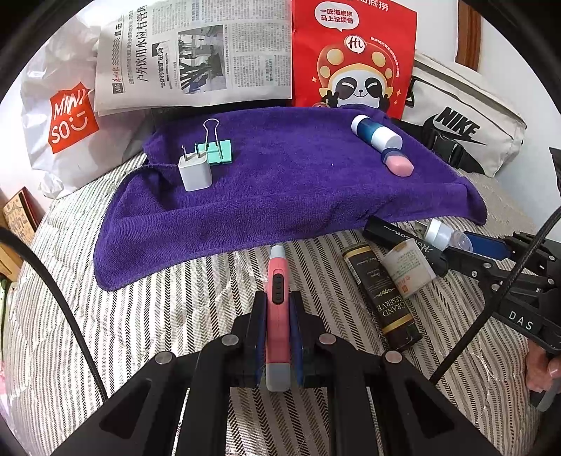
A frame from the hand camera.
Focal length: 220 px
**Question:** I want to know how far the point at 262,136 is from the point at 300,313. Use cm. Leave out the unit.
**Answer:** 24.4

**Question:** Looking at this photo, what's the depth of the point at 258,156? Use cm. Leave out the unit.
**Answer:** 22.6

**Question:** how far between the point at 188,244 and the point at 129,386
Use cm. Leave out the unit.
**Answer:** 10.1

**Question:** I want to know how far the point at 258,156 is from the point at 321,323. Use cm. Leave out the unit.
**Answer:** 19.5

